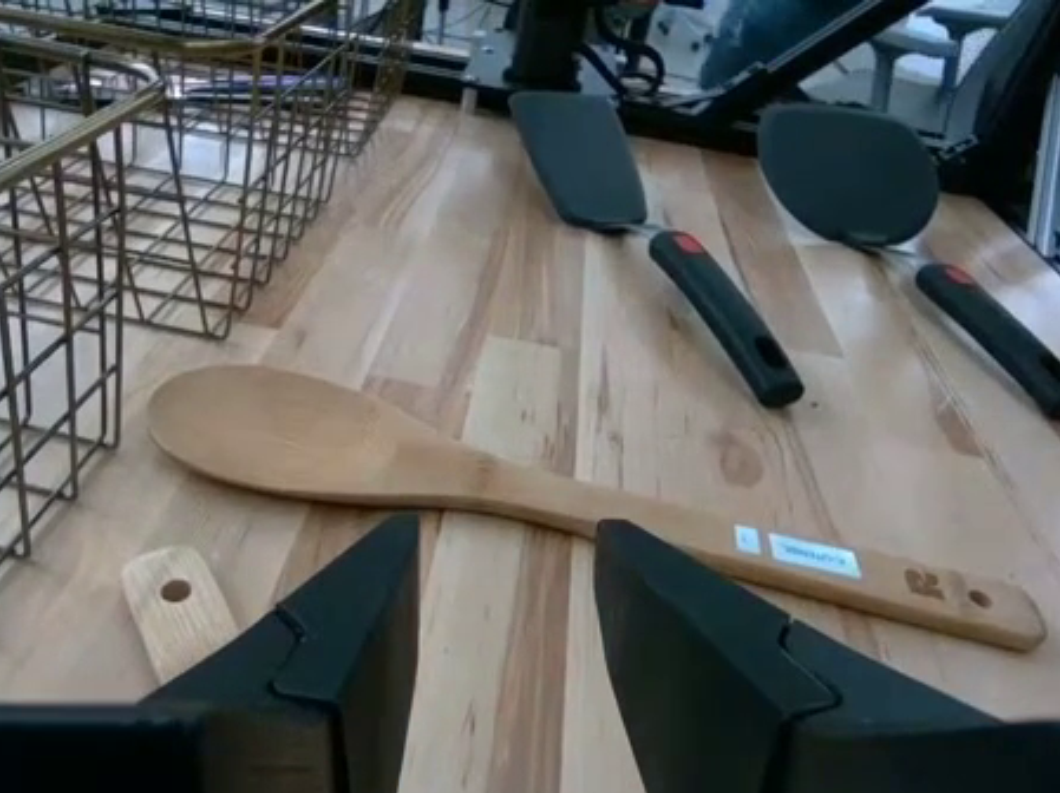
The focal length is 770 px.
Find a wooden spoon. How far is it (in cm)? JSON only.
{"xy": [277, 433], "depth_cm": 28.5}
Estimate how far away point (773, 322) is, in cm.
41.7
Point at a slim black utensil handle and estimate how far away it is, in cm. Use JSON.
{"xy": [744, 333], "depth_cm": 35.7}
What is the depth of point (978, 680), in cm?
24.6
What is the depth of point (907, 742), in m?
0.047
